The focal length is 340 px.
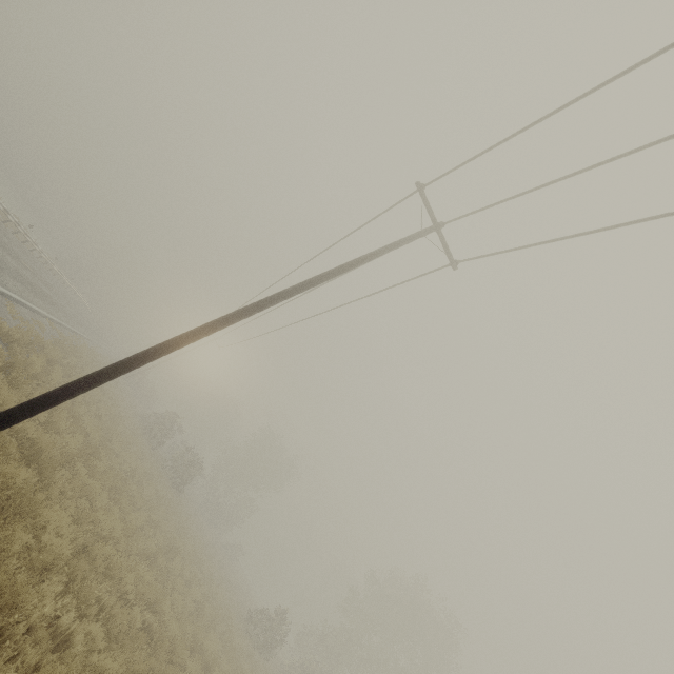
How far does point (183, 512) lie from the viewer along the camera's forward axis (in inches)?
987

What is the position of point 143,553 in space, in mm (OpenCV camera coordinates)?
(-6147, 6883, 10719)

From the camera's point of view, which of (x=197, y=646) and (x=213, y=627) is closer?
(x=197, y=646)

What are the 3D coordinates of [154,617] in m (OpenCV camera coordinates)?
(-4.74, 7.27, 8.73)

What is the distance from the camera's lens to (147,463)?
73.0 ft

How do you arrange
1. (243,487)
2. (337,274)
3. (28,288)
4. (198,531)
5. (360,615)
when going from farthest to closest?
(243,487), (360,615), (198,531), (28,288), (337,274)

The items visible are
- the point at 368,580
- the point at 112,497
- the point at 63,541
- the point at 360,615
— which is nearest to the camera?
the point at 63,541

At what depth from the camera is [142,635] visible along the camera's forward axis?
273 inches

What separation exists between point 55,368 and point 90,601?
892 cm

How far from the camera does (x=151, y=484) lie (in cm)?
1805

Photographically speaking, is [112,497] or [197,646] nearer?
[197,646]

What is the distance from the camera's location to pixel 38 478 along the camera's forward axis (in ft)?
22.6

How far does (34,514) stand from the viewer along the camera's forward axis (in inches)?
246

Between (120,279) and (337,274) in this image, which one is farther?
(120,279)

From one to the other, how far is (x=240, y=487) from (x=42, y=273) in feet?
101

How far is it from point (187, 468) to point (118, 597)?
21.9m

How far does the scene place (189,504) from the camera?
3188cm

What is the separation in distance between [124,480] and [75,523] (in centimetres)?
589

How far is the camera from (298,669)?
2447cm

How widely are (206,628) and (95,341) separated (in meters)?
33.9

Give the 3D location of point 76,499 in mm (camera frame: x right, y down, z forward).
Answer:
(-6719, 4194, 8688)
